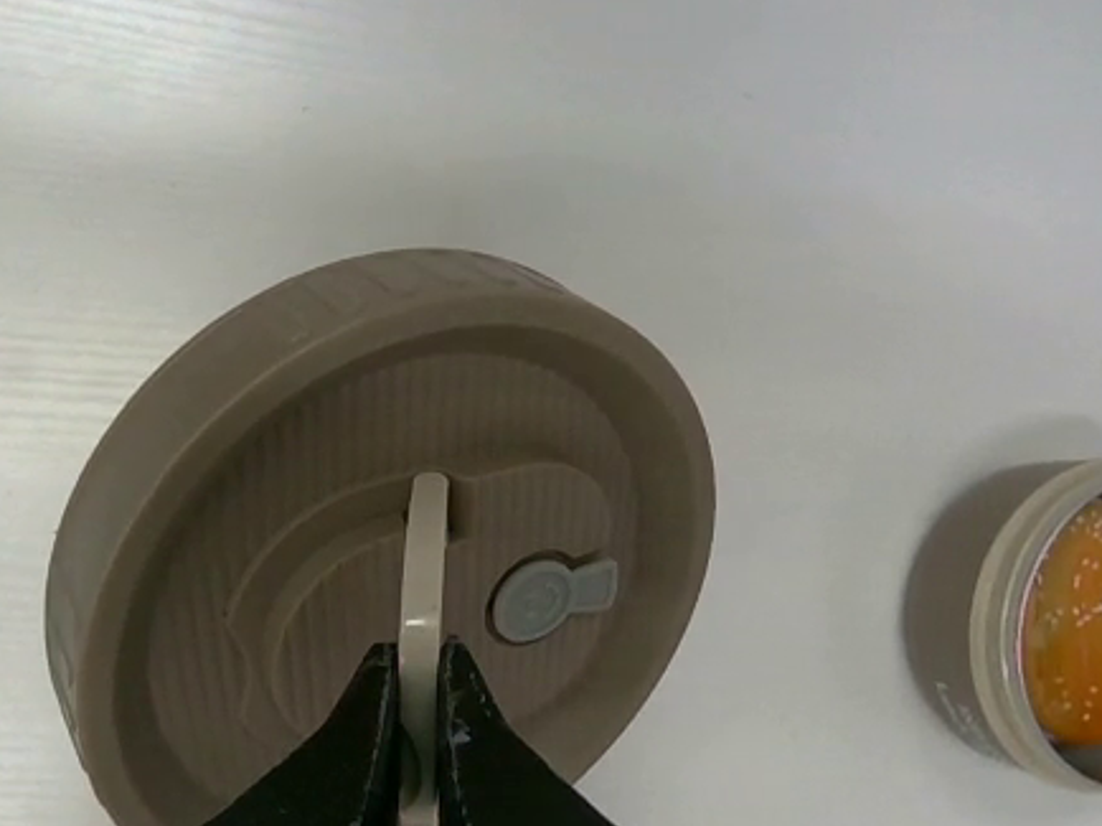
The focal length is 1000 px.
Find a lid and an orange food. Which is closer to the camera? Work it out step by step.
Lid: at (222, 595), depth ≈ 14.5 cm
Orange food: at (1100, 608), depth ≈ 33.1 cm
Comparison: 14.5 < 33.1
Closer: lid
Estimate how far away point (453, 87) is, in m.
0.321
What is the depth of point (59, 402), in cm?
30.1
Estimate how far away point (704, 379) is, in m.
0.345
